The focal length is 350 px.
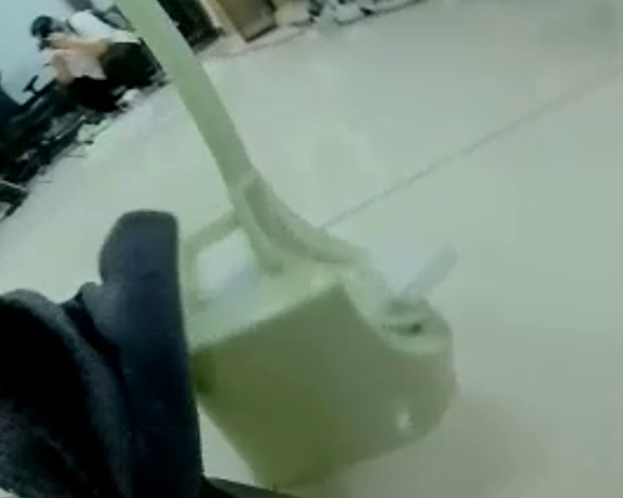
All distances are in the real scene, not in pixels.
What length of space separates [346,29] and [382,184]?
817 mm

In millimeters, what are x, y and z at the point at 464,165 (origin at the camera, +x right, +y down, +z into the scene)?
(126, -68, 309)

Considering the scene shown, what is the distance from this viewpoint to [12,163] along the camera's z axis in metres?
2.535

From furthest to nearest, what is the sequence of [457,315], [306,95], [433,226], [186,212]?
[306,95]
[186,212]
[433,226]
[457,315]

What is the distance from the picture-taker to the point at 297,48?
999 mm

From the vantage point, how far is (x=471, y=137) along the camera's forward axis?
0.337m

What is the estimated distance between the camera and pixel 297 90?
66.0 centimetres

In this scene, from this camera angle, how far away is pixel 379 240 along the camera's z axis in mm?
276

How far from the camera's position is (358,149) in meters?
0.395

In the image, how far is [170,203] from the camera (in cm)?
49.2

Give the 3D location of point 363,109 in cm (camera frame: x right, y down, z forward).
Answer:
(7.1, -17.6, 47.5)

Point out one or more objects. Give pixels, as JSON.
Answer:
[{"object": "holder", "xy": [323, 367]}, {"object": "bunched cloth", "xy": [104, 426]}]

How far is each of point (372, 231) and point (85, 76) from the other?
8.625ft

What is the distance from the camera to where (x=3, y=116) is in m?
1.905

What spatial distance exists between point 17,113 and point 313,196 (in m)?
2.897

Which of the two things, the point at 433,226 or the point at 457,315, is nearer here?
the point at 457,315

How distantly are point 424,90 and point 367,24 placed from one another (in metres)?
0.575
